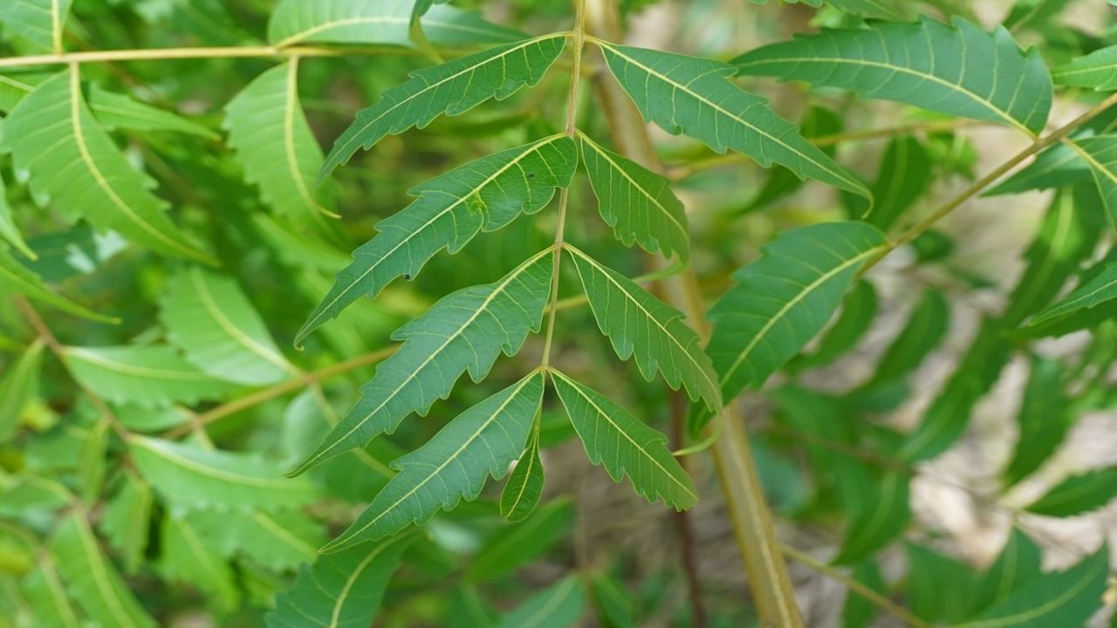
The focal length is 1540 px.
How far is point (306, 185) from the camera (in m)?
0.360
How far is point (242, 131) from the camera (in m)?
0.359
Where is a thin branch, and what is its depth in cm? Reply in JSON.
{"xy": [279, 392], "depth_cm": 40.9}
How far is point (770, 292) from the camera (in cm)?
33.7
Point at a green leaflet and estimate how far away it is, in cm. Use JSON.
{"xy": [921, 68], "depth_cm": 32.7}
